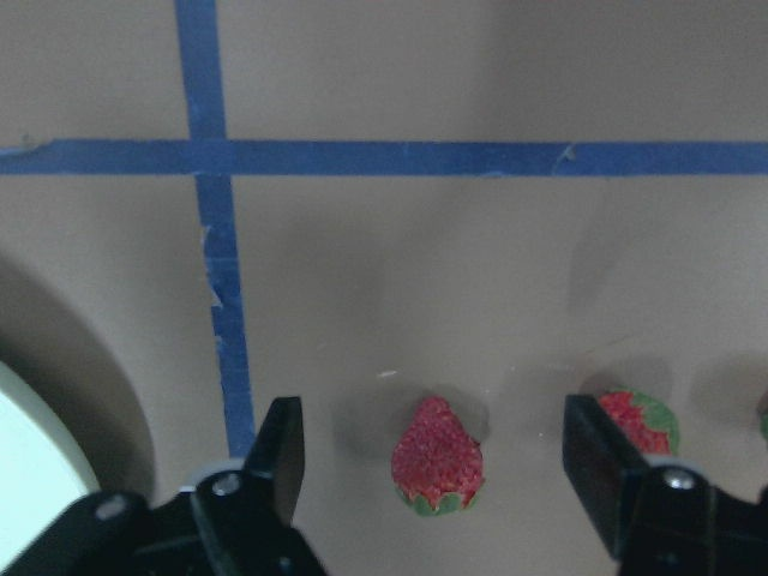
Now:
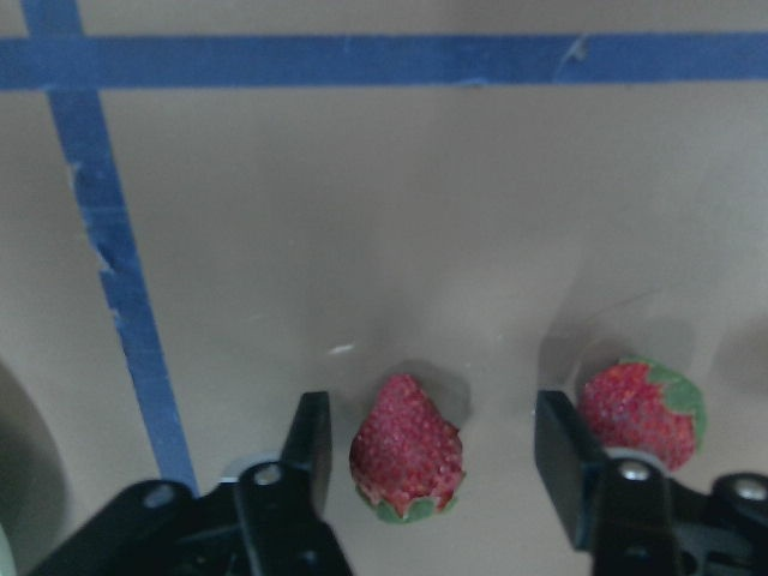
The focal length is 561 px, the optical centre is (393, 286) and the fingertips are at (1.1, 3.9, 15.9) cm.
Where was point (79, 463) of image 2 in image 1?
[169, 462]
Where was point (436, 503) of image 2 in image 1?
[461, 499]
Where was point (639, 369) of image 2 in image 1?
[624, 395]
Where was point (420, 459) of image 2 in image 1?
[449, 461]
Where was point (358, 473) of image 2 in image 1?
[398, 473]
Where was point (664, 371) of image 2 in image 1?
[644, 397]
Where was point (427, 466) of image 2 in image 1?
[455, 467]
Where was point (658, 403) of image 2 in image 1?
[639, 422]
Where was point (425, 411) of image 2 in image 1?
[453, 425]
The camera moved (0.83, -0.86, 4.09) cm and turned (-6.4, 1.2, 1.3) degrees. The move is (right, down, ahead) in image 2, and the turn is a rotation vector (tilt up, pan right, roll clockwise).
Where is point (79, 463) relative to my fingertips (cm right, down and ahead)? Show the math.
Same point in image 1: (169, 462)
Lens distortion: small
With the camera's turn undone = (169, 462) rotated by (6.4, -1.2, -1.3) degrees = (165, 401)
Parallax in x = 165 - 79 = 86 px
Pixels from centre = 165 - 393 = -228 px
Depth = (focal length * move right - pixels from centre * move ahead) / parallax = (561 * 0.83 - (-228) * 4.09) / 86 = (465.63 - (-932.52)) / 86 = 1398.15 / 86 = 16.3 cm
Right of the camera = (x - centre x) * depth / focal length = (79 - 393) * 16.3 / 561 = -9.1 cm
Down from the camera = (y - centre y) * depth / focal length = (463 - 286) * 16.3 / 561 = 5.1 cm
From the fingertips = (right, down, depth) - fingertips = (-9.1, 5.1, 16.3) - (1.1, 3.9, 15.9) = (-10.2, 1.2, 0.4) cm
Is that point where the fingertips would close? no
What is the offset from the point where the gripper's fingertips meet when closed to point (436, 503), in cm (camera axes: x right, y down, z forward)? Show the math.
Same point in image 1: (461, 499)
Lens distortion: small
With the camera's turn undone = (461, 499) rotated by (6.4, -1.2, -1.3) degrees = (451, 428)
Parallax in y = 428 - 503 = -75 px
Pixels from centre = 428 - 286 = 142 px
Depth = (focal length * move down - pixels from centre * move ahead) / parallax = (561 * (-0.86) - 142 * 4.09) / (-75) = (-482.46 - 580.78) / (-75) = -1063.24 / (-75) = 14.2 cm
Right of the camera = (x - centre x) * depth / focal length = (436 - 393) * 14.2 / 561 = 1.1 cm
Down from the camera = (y - centre y) * depth / focal length = (503 - 286) * 14.2 / 561 = 5.5 cm
From the fingertips = (right, down, depth) - fingertips = (1.1, 5.5, 14.2) - (1.1, 3.9, 15.9) = (0.0, 1.6, -1.7) cm
Is that point where the fingertips would close? maybe
